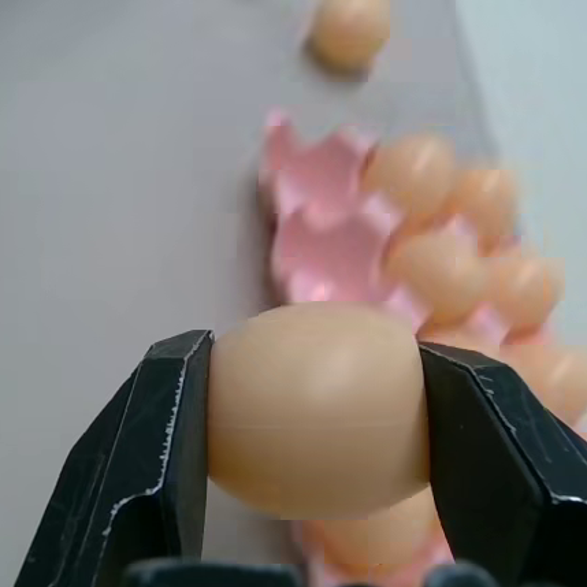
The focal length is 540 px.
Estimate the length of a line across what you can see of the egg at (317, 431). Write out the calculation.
Physical span ~ 3.7 cm
Edges: (317, 303), (317, 517)
Span in pixels = 517 - 303 = 214 px
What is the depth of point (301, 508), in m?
0.089
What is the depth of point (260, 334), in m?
0.094
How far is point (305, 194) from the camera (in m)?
0.238
